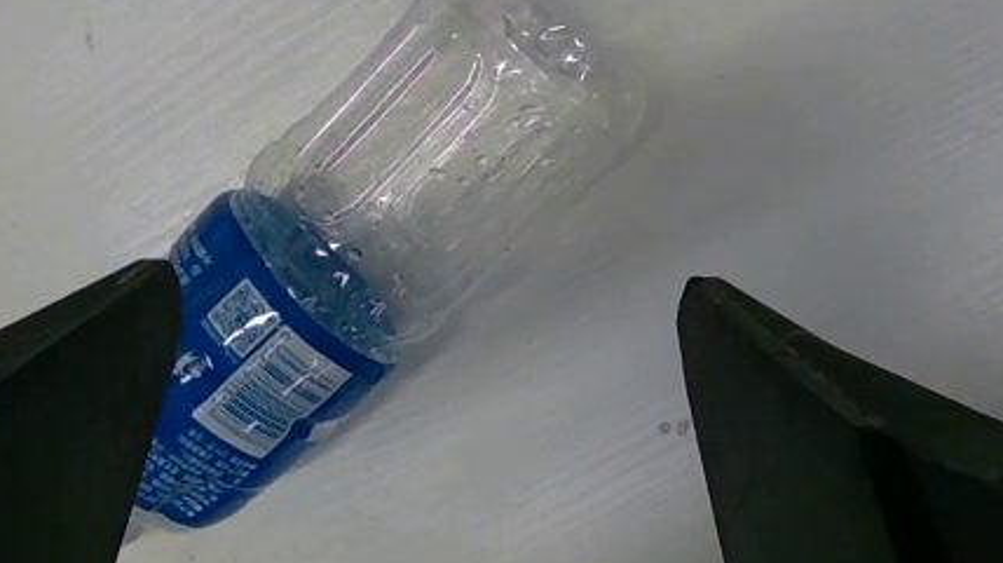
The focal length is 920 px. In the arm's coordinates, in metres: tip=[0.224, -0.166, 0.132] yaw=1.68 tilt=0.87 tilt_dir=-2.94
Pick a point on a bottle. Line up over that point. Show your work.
Bottle: pixel (324, 275)
Going straight down, the gripper lands at: (488, 237)
Offset right in the picture ≈ -0.037 m
Offset up in the picture ≈ -0.007 m
Picture right, in the arm's axes = (cos(yaw), sin(yaw)) = (cos(1.68), sin(1.68)) = (-0.109, 0.994)
Picture up, in the arm's axes = (-sin(yaw), cos(yaw)) = (-0.994, -0.109)
Move = offset right × picture right + offset up × picture up = -0.037 × (-0.109, 0.994) + (-0.007) × (-0.994, -0.109) = (0.011, -0.036) m
New position = tip + move = (0.224, -0.166) + (0.011, -0.036) = (0.235, -0.202) m
Length of the move = √(0.011² + (-0.036)²) = 0.038 m
Lined up to begin with (within 0.02 m)? 0.038 ≥ 0.02, so no
